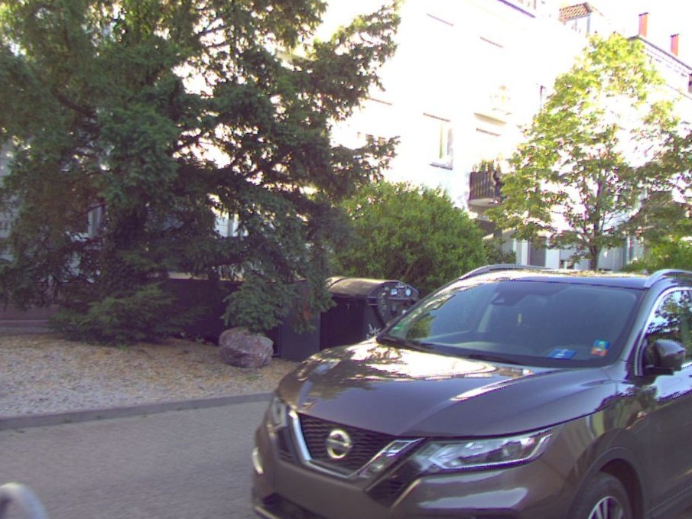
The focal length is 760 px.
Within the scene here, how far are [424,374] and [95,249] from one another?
9.45 metres

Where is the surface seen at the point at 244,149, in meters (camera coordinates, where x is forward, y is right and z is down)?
(9.65, -1.30, -1.35)

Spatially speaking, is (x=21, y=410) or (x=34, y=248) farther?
(x=34, y=248)

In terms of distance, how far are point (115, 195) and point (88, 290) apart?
370cm

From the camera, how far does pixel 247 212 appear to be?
1041 cm

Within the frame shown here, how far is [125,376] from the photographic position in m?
8.77

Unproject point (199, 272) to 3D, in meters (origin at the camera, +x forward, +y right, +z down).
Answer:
(12.54, -2.46, 0.21)

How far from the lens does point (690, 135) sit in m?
22.5

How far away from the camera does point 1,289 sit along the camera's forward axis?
12.1 meters

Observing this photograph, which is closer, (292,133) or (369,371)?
(369,371)

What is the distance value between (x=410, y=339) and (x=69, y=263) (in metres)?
9.27

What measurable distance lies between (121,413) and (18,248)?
4.85 metres

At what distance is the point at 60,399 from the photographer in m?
7.33

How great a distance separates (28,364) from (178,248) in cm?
267

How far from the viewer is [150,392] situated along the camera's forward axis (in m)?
8.14

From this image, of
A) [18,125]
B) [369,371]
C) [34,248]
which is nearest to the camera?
[369,371]

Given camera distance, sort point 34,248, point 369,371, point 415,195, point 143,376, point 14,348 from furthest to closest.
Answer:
point 415,195, point 34,248, point 14,348, point 143,376, point 369,371

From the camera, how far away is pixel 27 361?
906cm

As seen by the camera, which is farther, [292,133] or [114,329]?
[114,329]

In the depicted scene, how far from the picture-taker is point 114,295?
1108 centimetres

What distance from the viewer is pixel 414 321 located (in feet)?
16.8

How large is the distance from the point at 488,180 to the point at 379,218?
1067 cm

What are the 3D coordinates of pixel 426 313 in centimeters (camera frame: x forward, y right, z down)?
(501, 49, 34)
